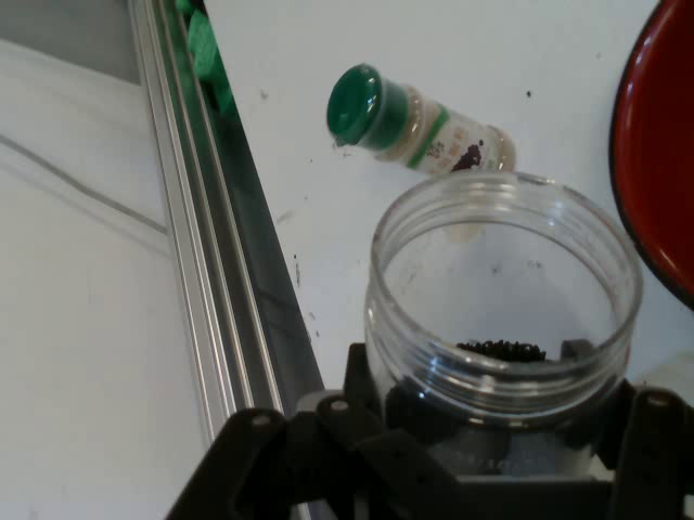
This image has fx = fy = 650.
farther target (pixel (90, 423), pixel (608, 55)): pixel (90, 423)
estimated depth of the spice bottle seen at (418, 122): 312 mm
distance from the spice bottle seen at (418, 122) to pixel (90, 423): 425 mm
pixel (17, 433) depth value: 540 mm
